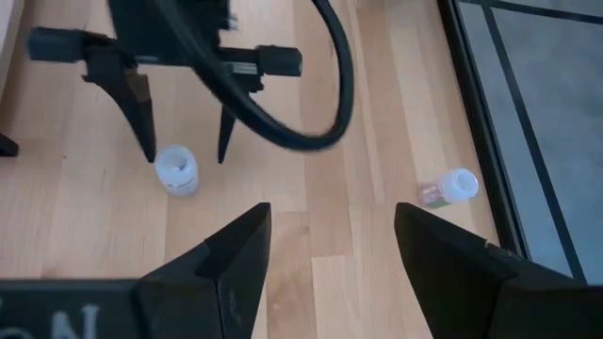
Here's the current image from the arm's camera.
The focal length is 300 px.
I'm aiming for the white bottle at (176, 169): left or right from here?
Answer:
Pretty sure it's left.
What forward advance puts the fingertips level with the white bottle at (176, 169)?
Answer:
5.4 inches from the fingertips.
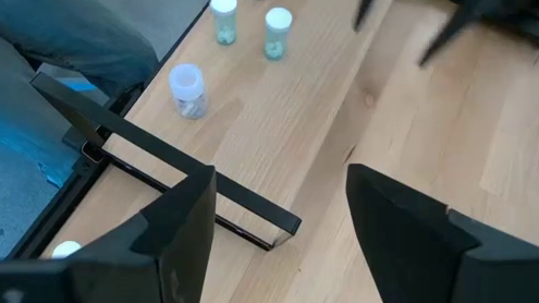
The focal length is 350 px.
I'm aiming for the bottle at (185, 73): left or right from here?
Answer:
Pretty sure it's left.
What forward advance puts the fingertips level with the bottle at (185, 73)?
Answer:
8.9 inches from the fingertips.
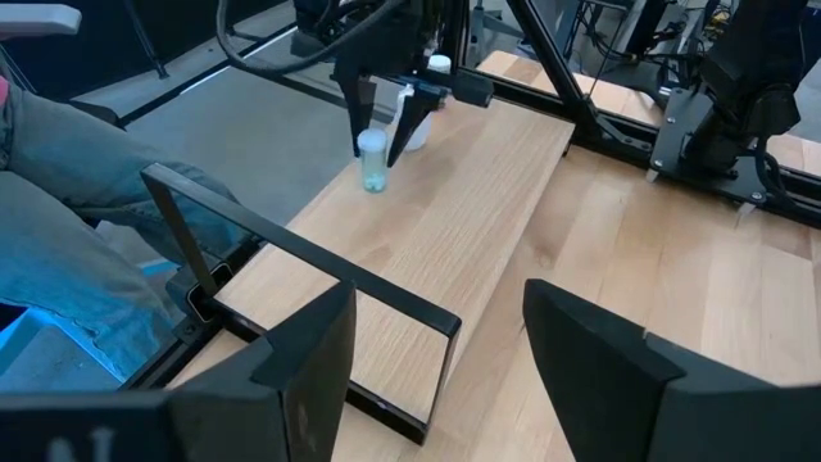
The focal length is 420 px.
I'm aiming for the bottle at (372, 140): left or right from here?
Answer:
Pretty sure it's left.
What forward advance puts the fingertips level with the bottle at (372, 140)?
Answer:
11.4 inches from the fingertips.
